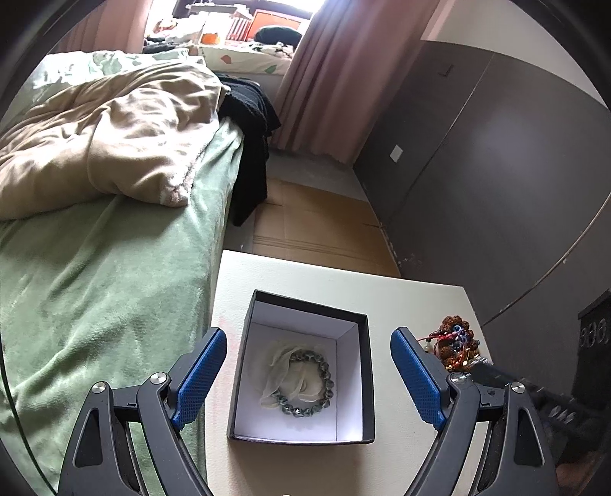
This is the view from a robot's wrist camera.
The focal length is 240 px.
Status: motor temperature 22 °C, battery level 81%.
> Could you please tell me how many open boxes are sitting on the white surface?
One open box
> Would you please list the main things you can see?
Bed, blanket, curtains, open box, beaded bracelet, pile of beads, white tabletop, cardboard, dark wall panels, gripper
> Do you think the spot at pixel (272, 465) or the spot at pixel (178, 110) is closer to the camera? Reply in plain English.
In the depth comparison of the spot at pixel (272, 465) and the spot at pixel (178, 110), the closer one is the spot at pixel (272, 465).
> Estimate the distance from the camera to the white table at pixel (306, 279). No need to be exact. Reply in plain English.
The white table at pixel (306, 279) sits 28 centimetres from the camera.
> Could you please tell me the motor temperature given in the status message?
The motor temperature is 22 °C.
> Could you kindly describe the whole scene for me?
This is a bedroom with a green-covered bed on the left, a beige blanket on top of it, and pink curtains near a bright window. In front is a white tabletop holding an open box with a beaded bracelet inside and a colorful pile of beads to its right. Two gripper jaws with blue pads reach in from the bottom of the view.
